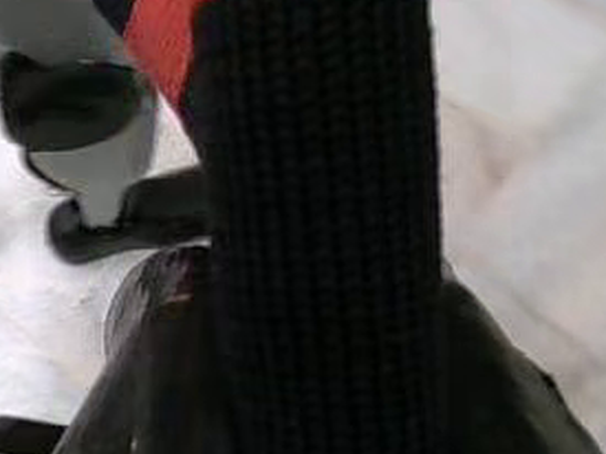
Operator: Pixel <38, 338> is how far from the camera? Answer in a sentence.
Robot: In camera coordinates, pixel <38, 338> has a depth of 31.2 inches.
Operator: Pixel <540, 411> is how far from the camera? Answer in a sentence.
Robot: In camera coordinates, pixel <540, 411> has a depth of 2.7 inches.
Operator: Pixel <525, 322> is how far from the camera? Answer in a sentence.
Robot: In camera coordinates, pixel <525, 322> has a depth of 32.7 inches.
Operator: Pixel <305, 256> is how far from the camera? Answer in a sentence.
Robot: In camera coordinates, pixel <305, 256> has a depth of 2.3 inches.
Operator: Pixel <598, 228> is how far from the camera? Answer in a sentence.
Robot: In camera coordinates, pixel <598, 228> has a depth of 33.7 inches.
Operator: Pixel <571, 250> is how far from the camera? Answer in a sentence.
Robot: In camera coordinates, pixel <571, 250> has a depth of 33.5 inches.
